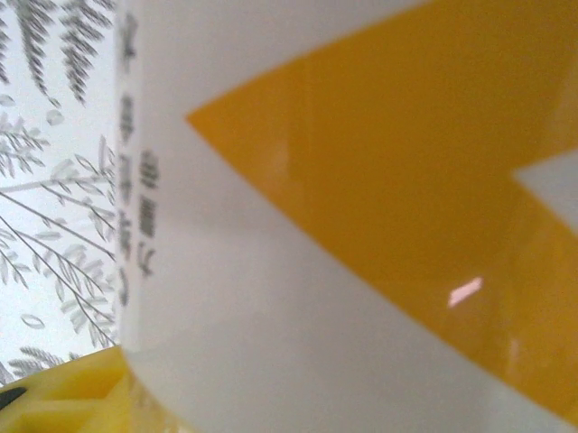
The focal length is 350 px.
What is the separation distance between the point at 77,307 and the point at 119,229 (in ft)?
0.108

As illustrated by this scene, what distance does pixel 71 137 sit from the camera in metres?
0.104

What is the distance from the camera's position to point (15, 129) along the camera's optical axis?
107 millimetres

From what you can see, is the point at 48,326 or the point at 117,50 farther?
the point at 48,326

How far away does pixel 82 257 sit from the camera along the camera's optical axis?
4.35 inches

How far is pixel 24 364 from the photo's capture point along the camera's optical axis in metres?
0.121

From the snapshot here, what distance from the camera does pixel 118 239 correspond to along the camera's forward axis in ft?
0.346

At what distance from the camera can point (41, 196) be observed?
0.358 feet

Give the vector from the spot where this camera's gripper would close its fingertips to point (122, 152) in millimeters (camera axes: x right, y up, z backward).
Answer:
(-50, 53, -6)

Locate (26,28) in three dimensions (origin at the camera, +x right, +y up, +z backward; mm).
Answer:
(-77, 55, -101)

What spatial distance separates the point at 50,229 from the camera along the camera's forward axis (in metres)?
0.111

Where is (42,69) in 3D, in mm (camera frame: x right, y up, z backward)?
(-73, 43, -102)

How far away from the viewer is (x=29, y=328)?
0.119m

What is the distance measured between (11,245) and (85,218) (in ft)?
0.099

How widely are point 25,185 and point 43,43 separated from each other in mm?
43

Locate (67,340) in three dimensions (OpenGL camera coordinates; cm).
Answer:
(-7.5, -4.1, -11.7)

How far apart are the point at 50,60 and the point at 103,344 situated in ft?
0.291

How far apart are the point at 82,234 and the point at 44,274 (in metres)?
0.021

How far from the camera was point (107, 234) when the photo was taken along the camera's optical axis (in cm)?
10.8

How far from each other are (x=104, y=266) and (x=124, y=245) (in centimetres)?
1.3

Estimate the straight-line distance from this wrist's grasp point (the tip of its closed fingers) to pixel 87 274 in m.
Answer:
0.071
